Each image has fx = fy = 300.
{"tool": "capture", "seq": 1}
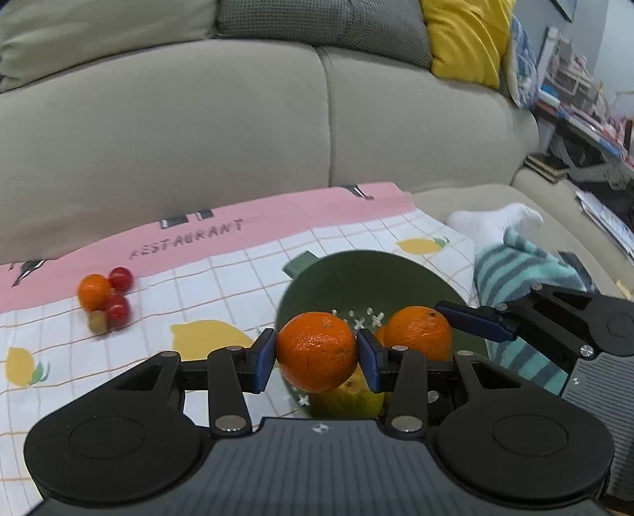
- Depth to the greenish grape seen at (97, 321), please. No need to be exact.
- 245 mm
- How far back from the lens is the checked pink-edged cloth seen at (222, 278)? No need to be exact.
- 340 mm
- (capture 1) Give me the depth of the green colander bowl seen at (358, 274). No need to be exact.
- 300 mm
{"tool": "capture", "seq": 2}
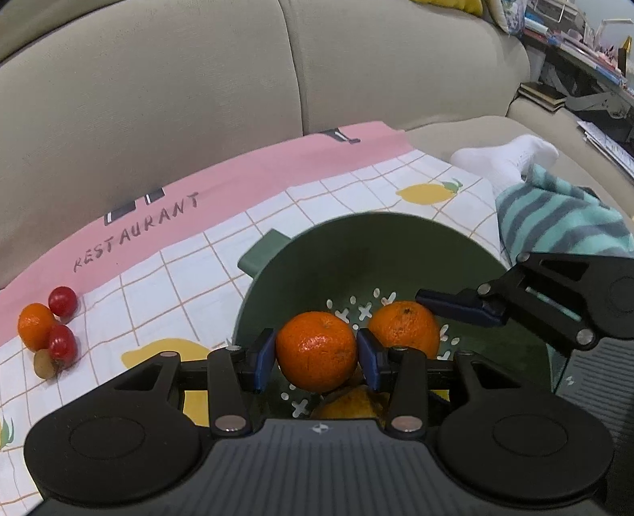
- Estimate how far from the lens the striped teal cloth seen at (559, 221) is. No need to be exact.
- 213 mm
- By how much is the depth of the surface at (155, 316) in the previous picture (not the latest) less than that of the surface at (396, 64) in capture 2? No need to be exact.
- 161 mm
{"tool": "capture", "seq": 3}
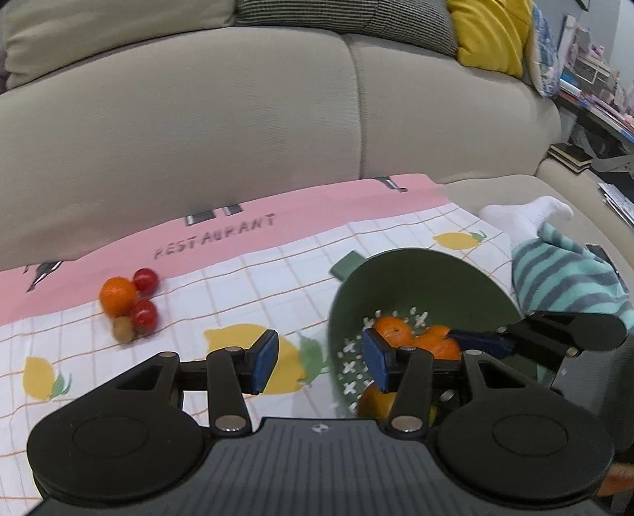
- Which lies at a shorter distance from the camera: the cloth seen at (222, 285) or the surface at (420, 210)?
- the cloth seen at (222, 285)
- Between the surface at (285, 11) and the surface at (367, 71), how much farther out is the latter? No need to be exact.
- 78 mm
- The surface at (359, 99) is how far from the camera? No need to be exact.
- 458 mm
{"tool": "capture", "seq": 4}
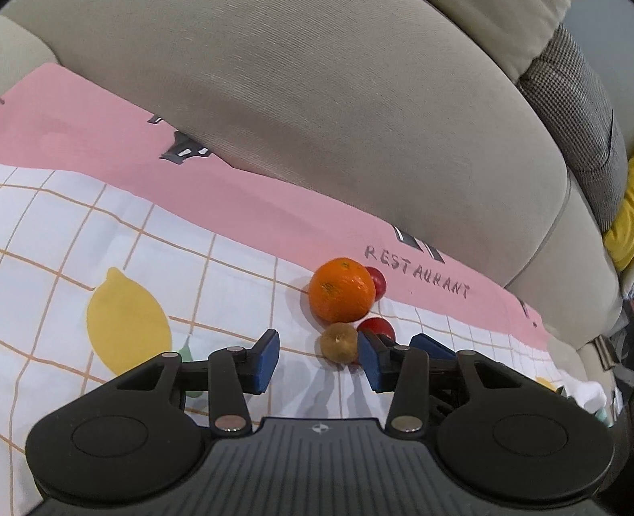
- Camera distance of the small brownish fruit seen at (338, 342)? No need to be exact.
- 178 mm
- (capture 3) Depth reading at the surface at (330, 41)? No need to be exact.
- 412 mm
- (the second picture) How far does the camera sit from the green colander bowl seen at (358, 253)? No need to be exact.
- 214 mm
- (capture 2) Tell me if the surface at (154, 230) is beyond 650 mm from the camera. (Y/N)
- N
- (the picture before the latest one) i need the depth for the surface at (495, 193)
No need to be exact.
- 591 mm
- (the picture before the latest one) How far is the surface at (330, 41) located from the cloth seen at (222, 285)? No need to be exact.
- 426 mm
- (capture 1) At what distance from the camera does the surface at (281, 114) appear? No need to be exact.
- 448 mm
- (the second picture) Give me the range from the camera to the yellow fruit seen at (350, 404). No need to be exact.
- 143 mm
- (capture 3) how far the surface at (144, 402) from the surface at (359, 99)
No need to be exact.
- 516 mm
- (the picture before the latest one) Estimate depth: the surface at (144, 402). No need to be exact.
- 60 mm
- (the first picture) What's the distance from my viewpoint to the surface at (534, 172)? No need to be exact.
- 826 mm
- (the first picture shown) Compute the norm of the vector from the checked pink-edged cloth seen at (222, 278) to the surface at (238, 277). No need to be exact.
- 20 mm
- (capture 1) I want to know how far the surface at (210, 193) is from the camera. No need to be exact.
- 439 mm
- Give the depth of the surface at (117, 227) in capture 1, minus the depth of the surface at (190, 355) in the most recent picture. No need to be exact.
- 238 mm
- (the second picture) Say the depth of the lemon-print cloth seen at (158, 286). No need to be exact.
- 239 mm
